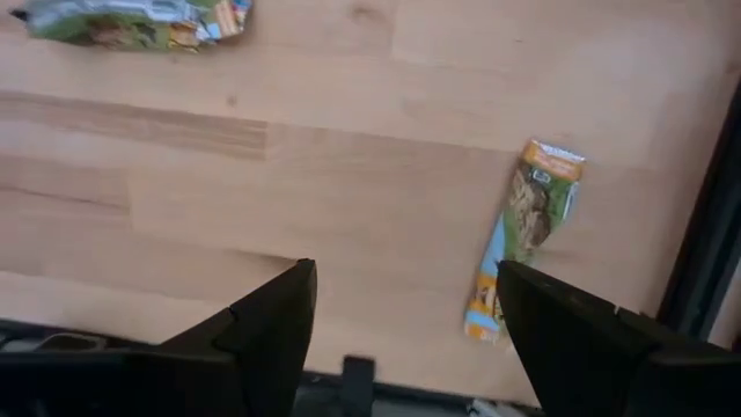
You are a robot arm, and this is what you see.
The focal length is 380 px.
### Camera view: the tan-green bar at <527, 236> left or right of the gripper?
Right, judging by the image.

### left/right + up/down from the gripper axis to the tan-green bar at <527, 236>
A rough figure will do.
Shift 0.09 m to the right and 0.05 m down.

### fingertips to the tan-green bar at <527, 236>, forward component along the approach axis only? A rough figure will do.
Approximately 0.13 m.

